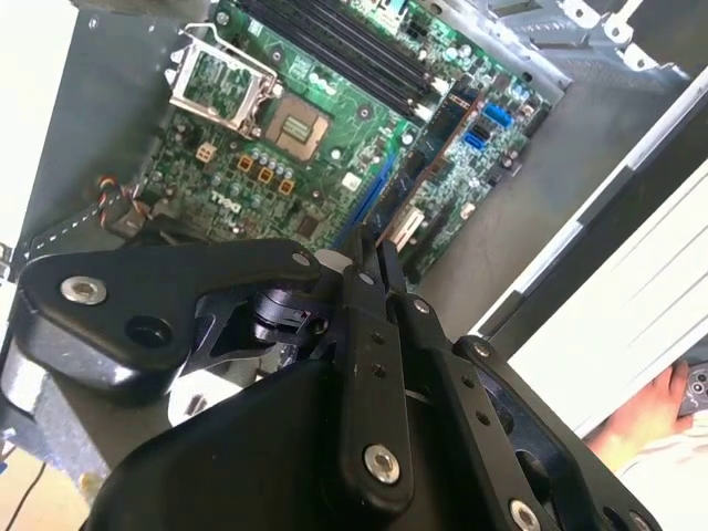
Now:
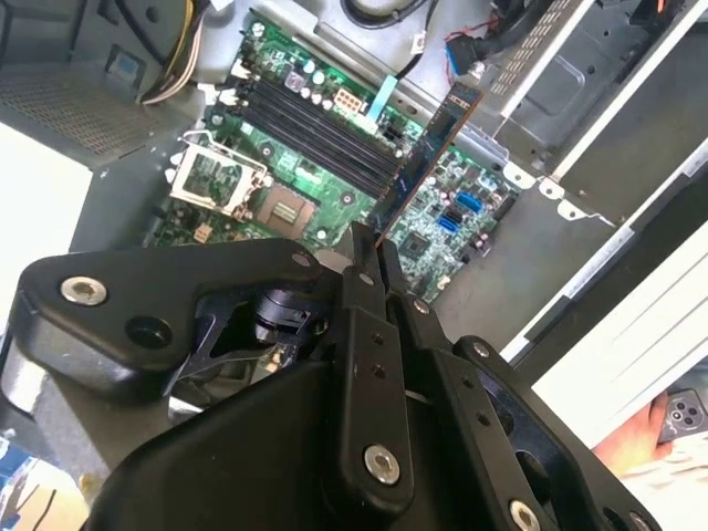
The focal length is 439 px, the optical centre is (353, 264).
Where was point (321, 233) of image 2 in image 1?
[335, 154]
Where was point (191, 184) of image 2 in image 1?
[194, 95]
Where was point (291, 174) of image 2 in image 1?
[303, 83]
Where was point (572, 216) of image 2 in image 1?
[640, 66]
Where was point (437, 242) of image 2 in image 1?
[461, 164]
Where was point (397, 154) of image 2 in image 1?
[421, 56]
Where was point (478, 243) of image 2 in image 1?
[507, 163]
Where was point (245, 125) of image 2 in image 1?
[253, 24]
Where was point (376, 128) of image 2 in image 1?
[398, 27]
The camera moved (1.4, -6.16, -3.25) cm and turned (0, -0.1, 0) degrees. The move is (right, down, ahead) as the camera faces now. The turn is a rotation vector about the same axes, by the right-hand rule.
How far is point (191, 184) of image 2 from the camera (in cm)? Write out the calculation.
Match in image 1: (194, 95)
Lens distortion: small
Corrected for the turn = (194, 95) rotated by (0, 0.1, 0) degrees = (195, 95)
Parallax in y = 95 - 184 = -89 px
Pixels from centre = 95 - 264 = -169 px
Depth = (focal length * move down - pixels from centre * move ahead) / parallax = (439 * (-6.16) - (-169) * (-3.25)) / (-89) = (-2704.24 - 549.25) / (-89) = -3253.49 / (-89) = 36.6 cm
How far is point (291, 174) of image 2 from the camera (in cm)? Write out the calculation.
Match in image 1: (303, 83)
Lens distortion: small
Corrected for the turn = (303, 83) rotated by (0, 0.1, 0) degrees = (304, 83)
Parallax in y = 83 - 174 = -91 px
Pixels from centre = 83 - 264 = -181 px
Depth = (focal length * move down - pixels from centre * move ahead) / parallax = (439 * (-6.16) - (-181) * (-3.25)) / (-91) = (-2704.24 - 588.25) / (-91) = -3292.49 / (-91) = 36.2 cm
